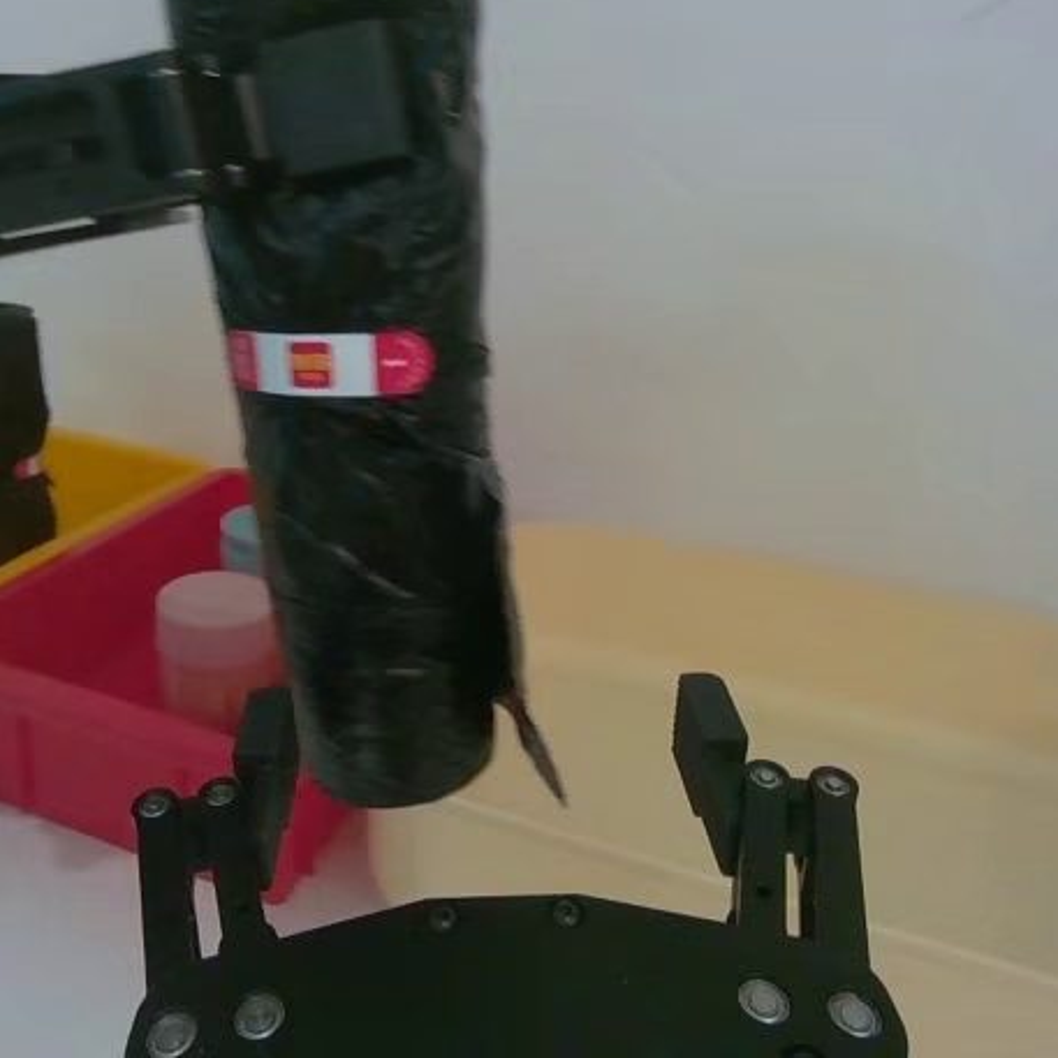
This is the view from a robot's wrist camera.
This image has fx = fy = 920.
Query: Can you estimate how long the red-and-white label at column 341, row 364 is? I need it in centimetres.
Result: 3.3
Query: Find which of the pink-lidded jar and the red-and-white label at column 341, row 364 lies farther from the camera.
Result: pink-lidded jar
Query: what is distance between the red-and-white label at column 341, row 364 and the pink-lidded jar at column 218, row 630
I need it in centimetres.
Result: 24.9
